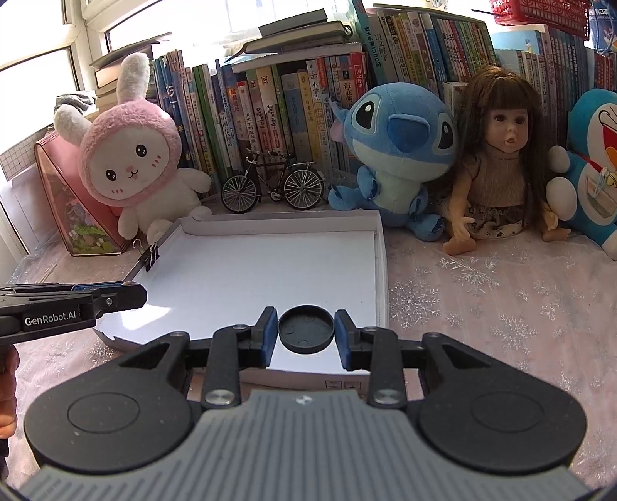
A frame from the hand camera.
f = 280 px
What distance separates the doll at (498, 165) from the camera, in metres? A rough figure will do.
0.30 metres

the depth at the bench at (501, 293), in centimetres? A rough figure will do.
25 centimetres

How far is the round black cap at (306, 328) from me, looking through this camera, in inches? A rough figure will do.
6 inches

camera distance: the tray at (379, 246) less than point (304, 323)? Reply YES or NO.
NO

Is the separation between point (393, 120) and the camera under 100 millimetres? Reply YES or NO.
NO

